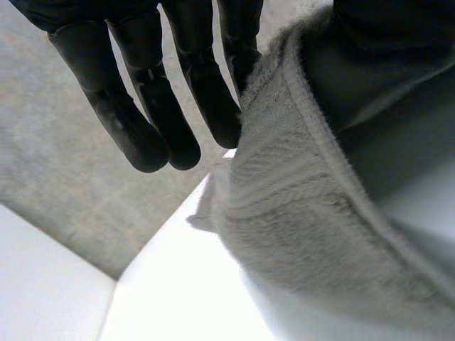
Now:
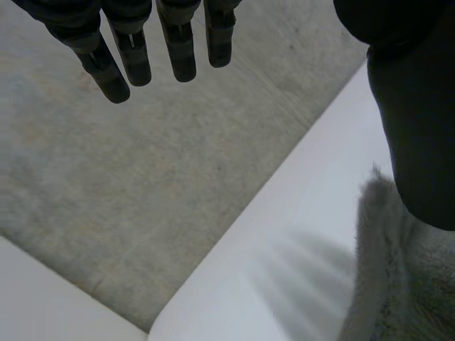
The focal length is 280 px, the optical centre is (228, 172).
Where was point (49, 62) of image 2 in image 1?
[18, 18]
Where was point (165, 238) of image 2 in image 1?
[135, 195]
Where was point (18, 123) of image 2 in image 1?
out of view
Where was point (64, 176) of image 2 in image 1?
[36, 133]
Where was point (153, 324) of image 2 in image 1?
[123, 272]
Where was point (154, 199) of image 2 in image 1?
[124, 158]
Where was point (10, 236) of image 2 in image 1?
out of view
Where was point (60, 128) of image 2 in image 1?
[32, 86]
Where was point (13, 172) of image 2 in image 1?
out of view
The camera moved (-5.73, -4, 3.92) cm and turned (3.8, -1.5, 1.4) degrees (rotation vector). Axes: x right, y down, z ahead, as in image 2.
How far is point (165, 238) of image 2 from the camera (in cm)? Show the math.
In image 1: (135, 195)
Lens distortion: small
With the camera's turn undone = (135, 195) rotated by (-3.8, 1.5, -1.4) degrees = (143, 216)
Parallax in x = 143 − 165 = -22 px
Pixels from centre = 143 − 228 = -85 px
Depth = (focal length × move right − pixels from centre × move ahead) / parallax = (280 × (-5.73) − (-85) × 3.92) / (-22) = (-1604.4 − (-333.2)) / (-22) = -1271.2 / (-22) = 57.8 cm
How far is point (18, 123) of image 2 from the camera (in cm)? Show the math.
In image 1: out of view, so can't triangulate
Depth ≈ 50.6 cm
